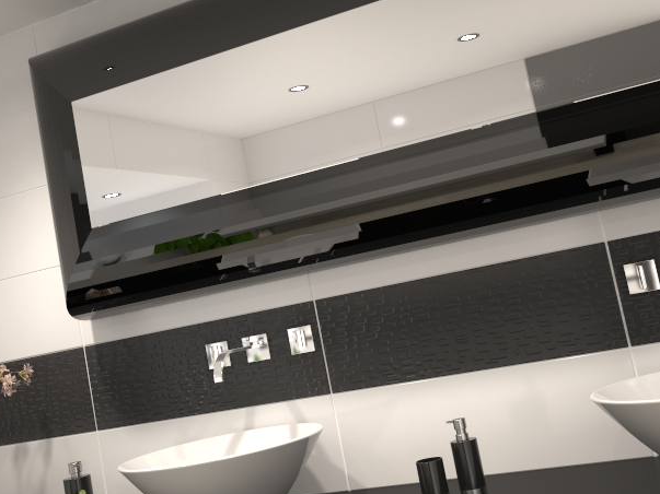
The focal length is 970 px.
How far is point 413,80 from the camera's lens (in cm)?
248

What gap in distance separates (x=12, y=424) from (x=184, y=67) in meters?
1.44

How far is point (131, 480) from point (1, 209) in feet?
4.23

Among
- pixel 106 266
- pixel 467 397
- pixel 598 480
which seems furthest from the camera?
pixel 106 266

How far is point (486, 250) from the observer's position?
8.77 feet

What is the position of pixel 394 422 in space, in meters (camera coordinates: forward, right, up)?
(2.79, 0.18, -0.50)

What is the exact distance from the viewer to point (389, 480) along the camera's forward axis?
2.79 meters

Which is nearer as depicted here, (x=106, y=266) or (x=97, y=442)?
(x=106, y=266)

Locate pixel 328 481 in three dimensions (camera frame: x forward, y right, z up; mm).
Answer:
(2871, -4, -683)

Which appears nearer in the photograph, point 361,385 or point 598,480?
point 598,480

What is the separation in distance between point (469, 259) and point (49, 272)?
1457 mm

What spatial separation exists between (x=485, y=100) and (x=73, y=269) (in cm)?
135

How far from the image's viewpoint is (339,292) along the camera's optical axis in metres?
2.85

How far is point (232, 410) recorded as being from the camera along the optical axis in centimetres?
300

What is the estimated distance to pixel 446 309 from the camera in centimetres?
272

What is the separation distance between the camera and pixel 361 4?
2.54m

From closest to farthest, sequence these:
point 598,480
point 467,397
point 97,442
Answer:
point 598,480 → point 467,397 → point 97,442

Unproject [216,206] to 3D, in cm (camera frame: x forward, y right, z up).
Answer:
(272, -32, 12)

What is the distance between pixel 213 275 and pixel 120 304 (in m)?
0.37

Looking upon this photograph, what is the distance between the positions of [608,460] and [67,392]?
174 centimetres

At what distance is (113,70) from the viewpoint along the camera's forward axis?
2865 mm

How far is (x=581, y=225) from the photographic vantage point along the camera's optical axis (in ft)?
8.43

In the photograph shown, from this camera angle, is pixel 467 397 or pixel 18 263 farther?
pixel 18 263
